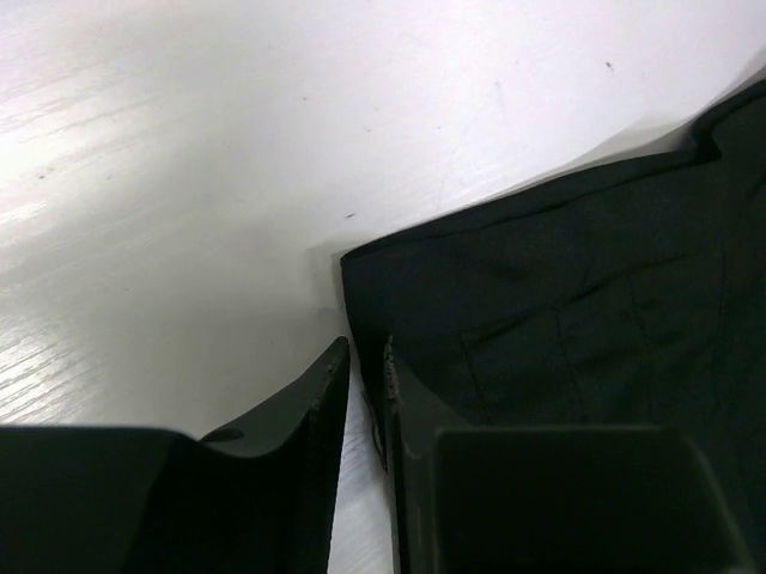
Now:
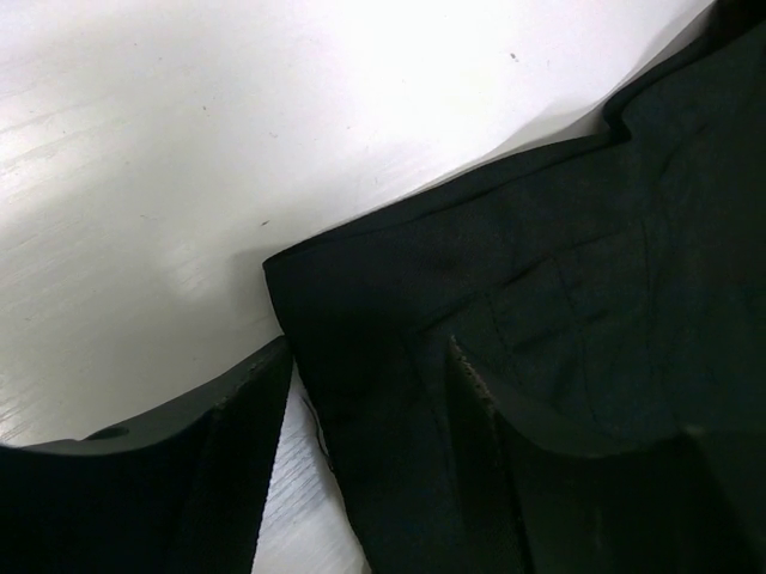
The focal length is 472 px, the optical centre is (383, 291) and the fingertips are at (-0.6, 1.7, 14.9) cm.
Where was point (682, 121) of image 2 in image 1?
out of view
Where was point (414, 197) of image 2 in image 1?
[495, 202]
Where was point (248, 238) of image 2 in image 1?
[332, 229]
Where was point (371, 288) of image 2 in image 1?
[441, 291]
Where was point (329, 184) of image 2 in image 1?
[415, 182]
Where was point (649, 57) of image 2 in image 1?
[747, 75]
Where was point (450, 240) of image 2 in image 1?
[522, 250]
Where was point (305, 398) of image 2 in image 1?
[364, 395]
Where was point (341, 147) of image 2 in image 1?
[430, 146]
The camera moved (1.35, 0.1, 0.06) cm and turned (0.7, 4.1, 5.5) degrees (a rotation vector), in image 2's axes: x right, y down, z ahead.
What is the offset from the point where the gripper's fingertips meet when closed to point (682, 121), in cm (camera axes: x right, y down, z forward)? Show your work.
Same point in image 1: out of view, so can't triangulate
Depth by eye: about 24.1 cm
Right of the camera: about 15.5 cm
Down from the camera: about -8.8 cm
From the fingertips = (right, down, depth) - fingertips = (15.5, -8.8, 24.1) - (-0.6, 1.7, 14.9) = (16.1, -10.5, 9.2) cm
Between the fingers? no
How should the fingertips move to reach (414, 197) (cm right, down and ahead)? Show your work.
Same point in image 1: (495, 202)
Lens distortion: small
Corrected for the turn = (495, 202) rotated by (-0.7, -4.1, -5.5) degrees = (451, 201)
Shift in x = 451 - 414 = 37 px
Pixels from centre = 451 - 383 = 68 px
Depth = (focal length * move right - pixels from centre * move ahead) / shift = (472 * 1.35 - 68 * 0.06) / 37 = (637.2 - 4.08) / 37 = 633.12 / 37 = 17.1 cm
Right of the camera = (x - centre x) * depth / focal length = (414 - 383) * 17.1 / 472 = 1.1 cm
Down from the camera = (y - centre y) * depth / focal length = (197 - 291) * 17.1 / 472 = -3.4 cm
From the fingertips = (right, down, depth) - fingertips = (1.1, -3.4, 17.1) - (-0.6, 1.7, 14.9) = (1.7, -5.1, 2.2) cm
Between the fingers? no
